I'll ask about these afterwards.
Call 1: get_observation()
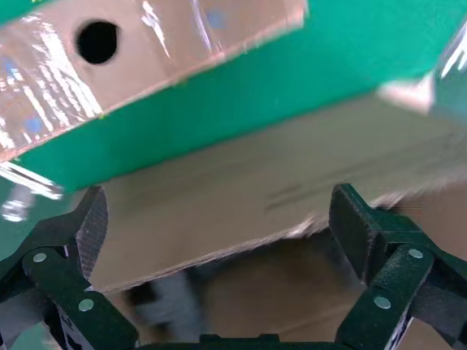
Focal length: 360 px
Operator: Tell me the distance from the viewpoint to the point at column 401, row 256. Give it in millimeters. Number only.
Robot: 105
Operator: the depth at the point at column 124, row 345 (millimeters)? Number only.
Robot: 71
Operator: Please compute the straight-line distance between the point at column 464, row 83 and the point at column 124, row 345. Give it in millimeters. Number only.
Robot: 408
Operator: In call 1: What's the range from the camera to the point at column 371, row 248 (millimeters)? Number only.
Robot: 122
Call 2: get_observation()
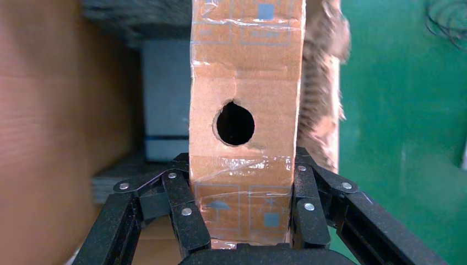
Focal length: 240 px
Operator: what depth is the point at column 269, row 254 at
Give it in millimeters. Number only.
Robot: 71
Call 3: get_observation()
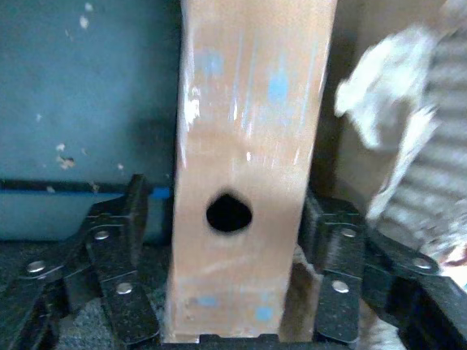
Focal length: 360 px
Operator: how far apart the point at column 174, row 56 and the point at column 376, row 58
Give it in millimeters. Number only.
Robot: 113
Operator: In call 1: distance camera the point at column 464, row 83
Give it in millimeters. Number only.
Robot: 370
